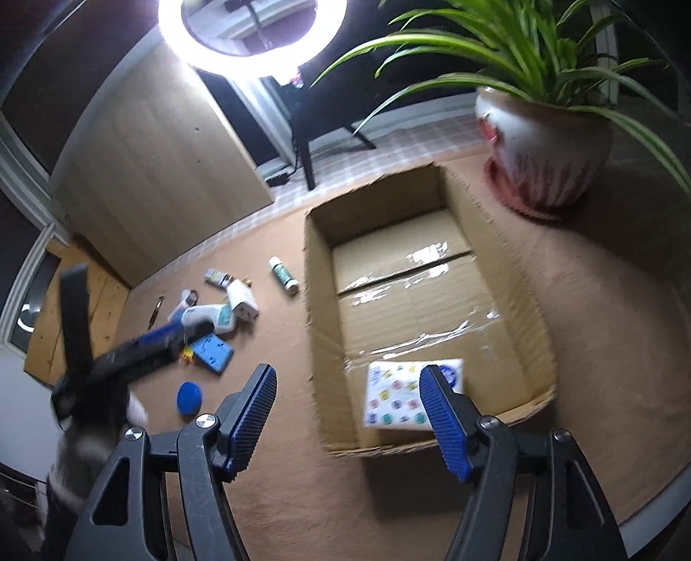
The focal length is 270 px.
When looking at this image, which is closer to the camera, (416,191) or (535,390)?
(535,390)

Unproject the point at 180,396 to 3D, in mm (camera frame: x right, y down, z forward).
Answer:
(-238, 140, 311)

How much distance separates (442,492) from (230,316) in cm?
32.0

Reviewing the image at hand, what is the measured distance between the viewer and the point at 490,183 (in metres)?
0.283

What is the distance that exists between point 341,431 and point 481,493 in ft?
0.531

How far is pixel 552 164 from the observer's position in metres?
0.165

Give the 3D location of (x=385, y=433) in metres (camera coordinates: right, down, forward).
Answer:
(0.034, 0.116, 0.207)

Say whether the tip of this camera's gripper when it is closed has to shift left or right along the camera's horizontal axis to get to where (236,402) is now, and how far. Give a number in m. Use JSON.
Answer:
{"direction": "left", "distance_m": 0.041}

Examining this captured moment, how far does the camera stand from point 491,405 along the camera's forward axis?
0.181m

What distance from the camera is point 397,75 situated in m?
0.393

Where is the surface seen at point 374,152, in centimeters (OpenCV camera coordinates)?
(5.2, -27.0, 43.5)

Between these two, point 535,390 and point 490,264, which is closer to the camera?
point 535,390

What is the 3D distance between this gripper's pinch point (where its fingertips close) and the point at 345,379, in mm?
118

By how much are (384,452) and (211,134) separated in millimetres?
510

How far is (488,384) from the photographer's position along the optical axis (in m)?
0.191

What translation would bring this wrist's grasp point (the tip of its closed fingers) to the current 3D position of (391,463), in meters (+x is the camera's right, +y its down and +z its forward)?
(0.038, 0.105, 0.066)

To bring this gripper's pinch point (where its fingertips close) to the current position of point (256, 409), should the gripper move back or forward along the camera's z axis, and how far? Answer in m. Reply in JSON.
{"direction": "back", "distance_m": 0.037}

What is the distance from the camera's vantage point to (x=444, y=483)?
0.169 meters

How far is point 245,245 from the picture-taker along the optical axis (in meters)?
0.434

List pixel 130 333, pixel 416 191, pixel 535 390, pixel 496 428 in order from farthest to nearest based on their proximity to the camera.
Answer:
pixel 130 333
pixel 416 191
pixel 535 390
pixel 496 428

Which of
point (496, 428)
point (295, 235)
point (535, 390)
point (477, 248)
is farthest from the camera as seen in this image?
point (295, 235)

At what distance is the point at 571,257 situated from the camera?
20.7cm

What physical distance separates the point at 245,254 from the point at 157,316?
0.871 feet

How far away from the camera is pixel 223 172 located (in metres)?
0.416

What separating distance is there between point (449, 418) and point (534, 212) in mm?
280

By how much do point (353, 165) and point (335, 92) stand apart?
0.191m

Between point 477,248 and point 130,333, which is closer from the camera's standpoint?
point 477,248
